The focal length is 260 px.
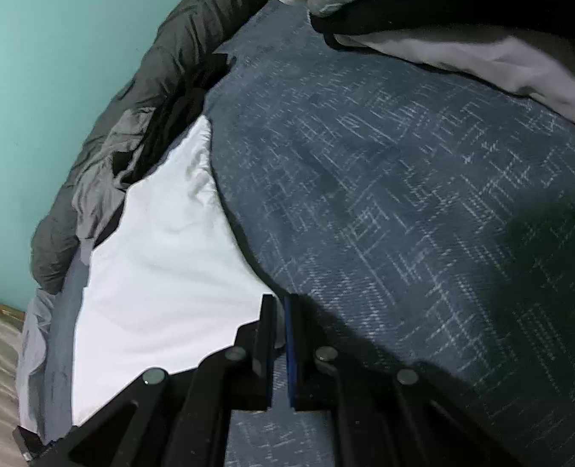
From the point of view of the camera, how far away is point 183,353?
6.28 inches

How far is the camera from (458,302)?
0.072 m

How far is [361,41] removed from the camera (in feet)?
0.490

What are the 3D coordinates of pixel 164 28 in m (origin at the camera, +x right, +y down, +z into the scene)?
(-0.409, -0.696, 0.607)

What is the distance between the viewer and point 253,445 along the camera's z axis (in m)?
0.097

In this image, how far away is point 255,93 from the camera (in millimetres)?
288

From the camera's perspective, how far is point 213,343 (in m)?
0.145

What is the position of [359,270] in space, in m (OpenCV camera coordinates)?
(0.030, 0.016, 0.108)

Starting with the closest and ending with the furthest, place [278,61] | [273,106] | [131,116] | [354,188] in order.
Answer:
[354,188] < [273,106] < [278,61] < [131,116]

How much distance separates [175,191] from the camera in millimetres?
267

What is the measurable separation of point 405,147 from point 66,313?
3.360 ft

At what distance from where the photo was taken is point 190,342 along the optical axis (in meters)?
0.159

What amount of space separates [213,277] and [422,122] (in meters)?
0.155

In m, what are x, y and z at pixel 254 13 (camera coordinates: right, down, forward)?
(-0.091, -0.649, 0.563)

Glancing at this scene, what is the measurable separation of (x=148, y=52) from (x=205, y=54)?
0.257 metres

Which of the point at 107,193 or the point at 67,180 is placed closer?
the point at 107,193

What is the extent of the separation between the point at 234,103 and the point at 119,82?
853 mm

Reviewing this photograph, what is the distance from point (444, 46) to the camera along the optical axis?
0.088 m

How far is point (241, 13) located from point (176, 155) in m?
0.561

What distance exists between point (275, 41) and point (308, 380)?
44.9 centimetres

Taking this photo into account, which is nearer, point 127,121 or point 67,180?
point 127,121

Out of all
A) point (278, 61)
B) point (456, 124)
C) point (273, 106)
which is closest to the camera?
point (456, 124)

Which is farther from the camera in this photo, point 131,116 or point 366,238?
point 131,116
